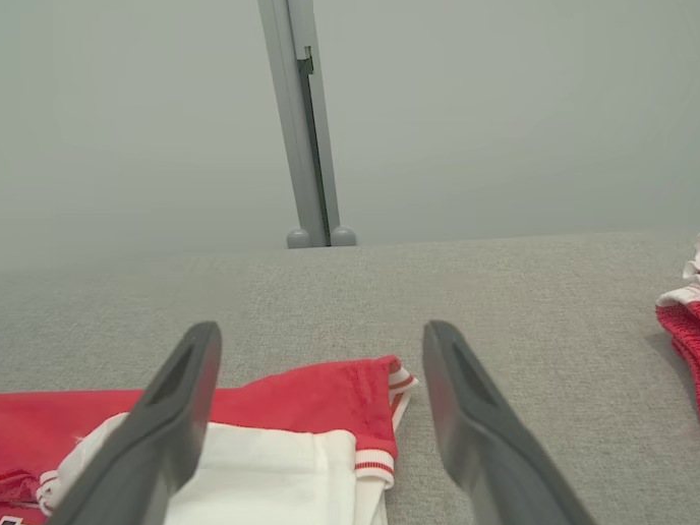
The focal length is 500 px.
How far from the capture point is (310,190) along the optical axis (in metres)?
0.791

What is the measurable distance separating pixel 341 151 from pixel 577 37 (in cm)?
32.8

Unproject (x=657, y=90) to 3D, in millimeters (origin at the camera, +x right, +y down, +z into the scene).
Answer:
(384, -216, 664)

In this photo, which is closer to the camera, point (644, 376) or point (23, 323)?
point (644, 376)

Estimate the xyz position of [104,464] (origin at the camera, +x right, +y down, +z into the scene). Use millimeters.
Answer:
(-35, 29, 68)

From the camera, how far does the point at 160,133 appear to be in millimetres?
761

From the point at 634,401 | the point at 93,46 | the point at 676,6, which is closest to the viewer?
the point at 634,401

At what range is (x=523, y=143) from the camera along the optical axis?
71.4 centimetres

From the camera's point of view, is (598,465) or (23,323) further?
(23,323)

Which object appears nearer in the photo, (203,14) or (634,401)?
(634,401)

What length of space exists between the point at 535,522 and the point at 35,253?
3.359ft

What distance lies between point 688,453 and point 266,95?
65.0cm

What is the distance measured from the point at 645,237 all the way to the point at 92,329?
1.483 ft

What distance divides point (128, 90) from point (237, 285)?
0.489 m

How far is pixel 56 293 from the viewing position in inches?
17.35

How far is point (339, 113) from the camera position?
721 millimetres

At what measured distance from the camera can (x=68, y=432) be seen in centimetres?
25.7

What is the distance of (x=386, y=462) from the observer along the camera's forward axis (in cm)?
22.3

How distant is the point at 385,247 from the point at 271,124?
371 mm

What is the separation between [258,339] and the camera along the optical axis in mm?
332

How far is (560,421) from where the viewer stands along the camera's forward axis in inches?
10.02

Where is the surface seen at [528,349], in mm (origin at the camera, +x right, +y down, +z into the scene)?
(105, 52, 306)

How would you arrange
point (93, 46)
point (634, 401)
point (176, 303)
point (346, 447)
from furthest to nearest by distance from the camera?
point (93, 46) > point (176, 303) > point (634, 401) > point (346, 447)
